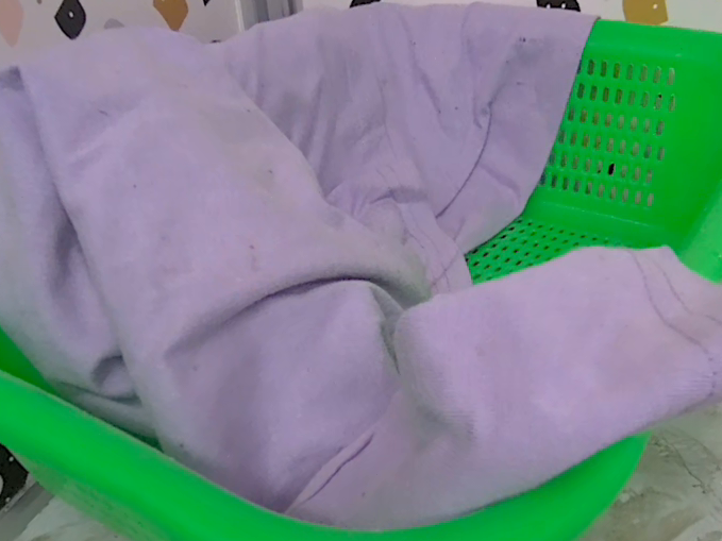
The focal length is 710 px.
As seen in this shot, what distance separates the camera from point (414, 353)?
15.4 cm

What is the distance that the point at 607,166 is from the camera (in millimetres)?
414

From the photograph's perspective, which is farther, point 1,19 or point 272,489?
point 1,19

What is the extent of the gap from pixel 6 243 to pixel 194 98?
84 mm

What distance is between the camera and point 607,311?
0.152 metres

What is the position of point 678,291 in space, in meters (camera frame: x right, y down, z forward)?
(0.071, 0.005, 0.159)

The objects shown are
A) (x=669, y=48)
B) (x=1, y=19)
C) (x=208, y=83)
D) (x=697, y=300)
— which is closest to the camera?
(x=697, y=300)

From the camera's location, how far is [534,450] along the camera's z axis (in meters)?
0.133

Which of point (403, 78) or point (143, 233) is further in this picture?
point (403, 78)

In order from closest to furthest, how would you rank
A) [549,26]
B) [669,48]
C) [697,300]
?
[697,300]
[669,48]
[549,26]

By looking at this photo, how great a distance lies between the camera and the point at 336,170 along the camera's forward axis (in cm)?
40.8

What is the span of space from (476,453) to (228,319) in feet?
0.407

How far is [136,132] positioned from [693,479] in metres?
0.235

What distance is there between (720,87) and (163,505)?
33.7 centimetres

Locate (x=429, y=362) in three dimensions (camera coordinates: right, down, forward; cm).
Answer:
(1.5, 1.9, 15.0)

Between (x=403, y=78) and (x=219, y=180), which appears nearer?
(x=219, y=180)

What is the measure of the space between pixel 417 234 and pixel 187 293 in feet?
0.611

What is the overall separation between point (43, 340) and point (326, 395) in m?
0.102

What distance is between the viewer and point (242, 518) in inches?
5.56

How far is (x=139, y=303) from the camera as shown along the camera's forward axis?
23.4 centimetres

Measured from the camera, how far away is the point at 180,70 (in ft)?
0.959

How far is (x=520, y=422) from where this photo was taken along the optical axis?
0.135m

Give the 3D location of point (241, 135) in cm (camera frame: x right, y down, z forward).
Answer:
(-4.6, -4.7, 29.3)
